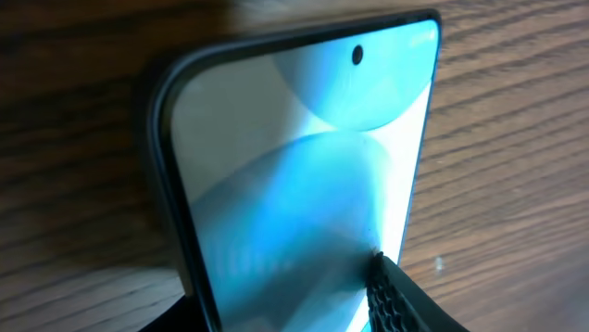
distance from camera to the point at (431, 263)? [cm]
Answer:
13.9cm.
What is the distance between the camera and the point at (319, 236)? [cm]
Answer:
7.8cm.
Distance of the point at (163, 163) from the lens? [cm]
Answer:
5.7cm.
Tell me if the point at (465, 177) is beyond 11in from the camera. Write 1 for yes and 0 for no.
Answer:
0
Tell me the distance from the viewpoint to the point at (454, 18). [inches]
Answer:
3.2in.
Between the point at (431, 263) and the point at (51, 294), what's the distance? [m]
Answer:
0.141m.
